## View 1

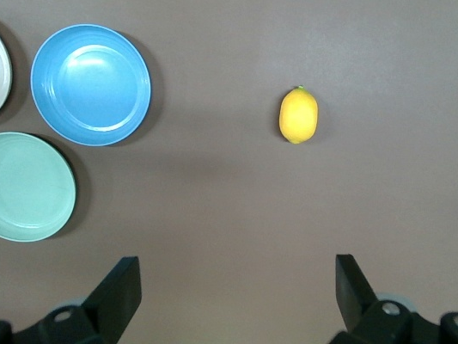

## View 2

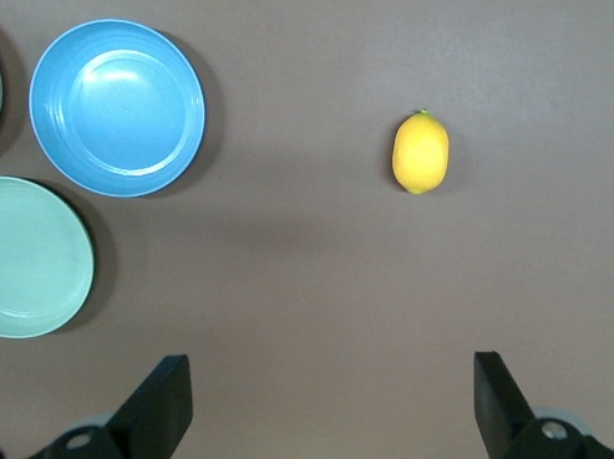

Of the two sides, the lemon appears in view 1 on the right.
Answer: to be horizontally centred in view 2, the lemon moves left.
